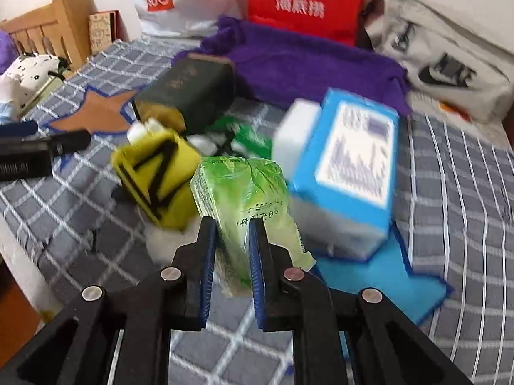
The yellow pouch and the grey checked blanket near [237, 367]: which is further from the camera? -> the yellow pouch
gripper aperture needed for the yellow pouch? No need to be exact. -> ~3 in
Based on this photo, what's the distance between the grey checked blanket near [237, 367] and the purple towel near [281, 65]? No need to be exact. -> ~17 in
